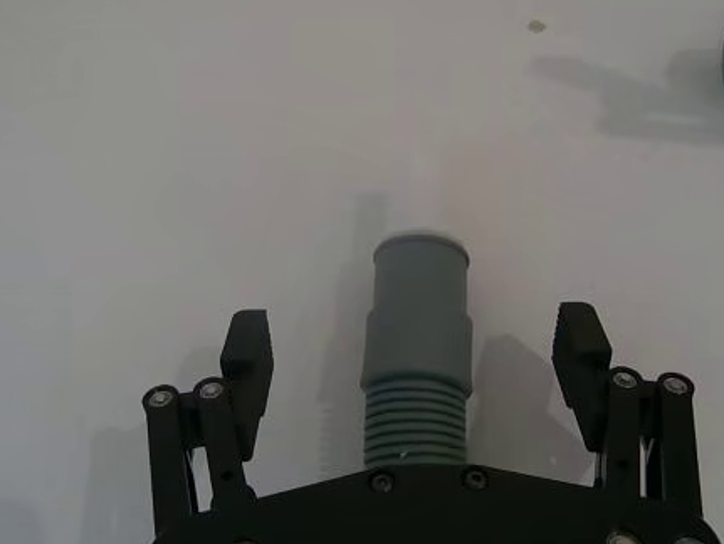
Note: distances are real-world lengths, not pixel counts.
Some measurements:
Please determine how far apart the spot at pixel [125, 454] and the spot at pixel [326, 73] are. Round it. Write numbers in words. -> Five inches
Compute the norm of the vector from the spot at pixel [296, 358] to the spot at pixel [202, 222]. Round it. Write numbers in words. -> Two inches
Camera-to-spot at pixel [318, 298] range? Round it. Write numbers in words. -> Seven inches
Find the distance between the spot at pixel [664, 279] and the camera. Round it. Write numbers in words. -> Seven inches
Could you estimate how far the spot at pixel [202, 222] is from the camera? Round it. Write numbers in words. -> Seven inches
